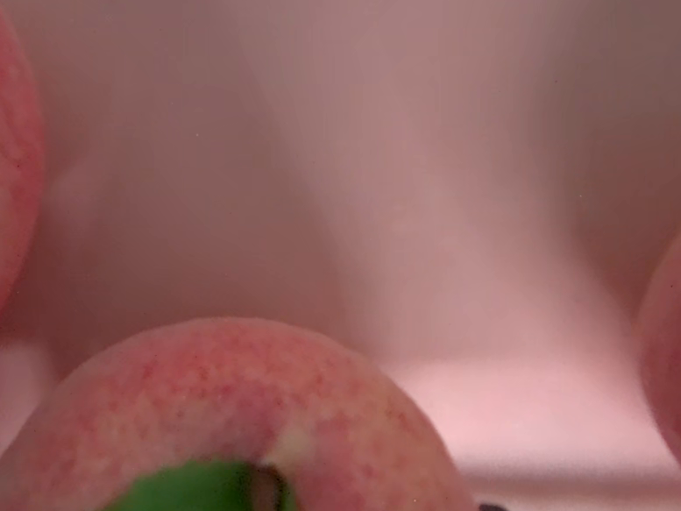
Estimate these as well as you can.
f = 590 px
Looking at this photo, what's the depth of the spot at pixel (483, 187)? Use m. 0.121m
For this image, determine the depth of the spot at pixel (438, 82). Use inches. 4.6in
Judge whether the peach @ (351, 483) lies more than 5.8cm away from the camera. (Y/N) Y
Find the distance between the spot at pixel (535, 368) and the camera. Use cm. 13.0cm
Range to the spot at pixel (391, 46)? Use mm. 114mm
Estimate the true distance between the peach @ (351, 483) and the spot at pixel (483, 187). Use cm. 6.6cm
